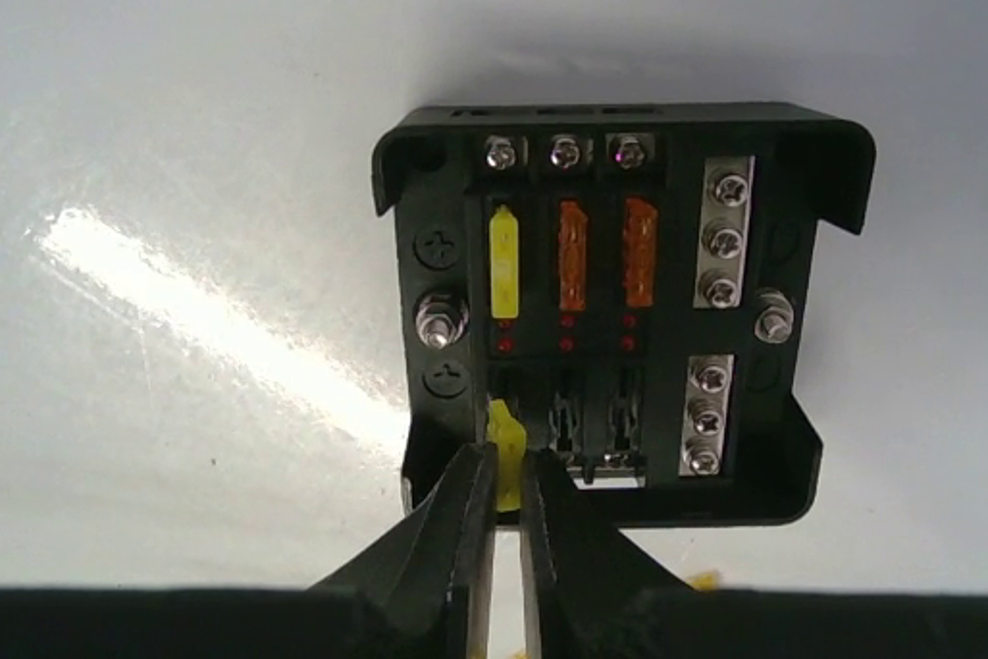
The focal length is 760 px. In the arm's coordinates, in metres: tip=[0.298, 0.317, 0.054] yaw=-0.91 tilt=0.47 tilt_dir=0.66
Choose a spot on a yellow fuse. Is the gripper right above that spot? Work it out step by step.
Yellow fuse: at (505, 230)
Spot straight below the gripper: (493, 457)
Gap right in the picture ≈ 0.003 m
Gap up in the picture ≈ 0.045 m
Picture right, in the arm's axes = (cos(yaw), sin(yaw)) = (cos(-0.91), sin(-0.91)) = (0.614, -0.790)
Picture up, in the arm's axes = (-sin(yaw), cos(yaw)) = (0.790, 0.614)
Move = gap right * picture right + gap up * picture up = 0.003 * (0.614, -0.790) + 0.045 * (0.790, 0.614) = (0.037, 0.025) m
Target = tip + move = (0.298, 0.317) + (0.037, 0.025) = (0.335, 0.342) m
Distance to move = sqrt(0.037^2 + 0.025^2) = 0.045 m
Lined up (within 0.02 m)? 0.045 >= 0.02, so no
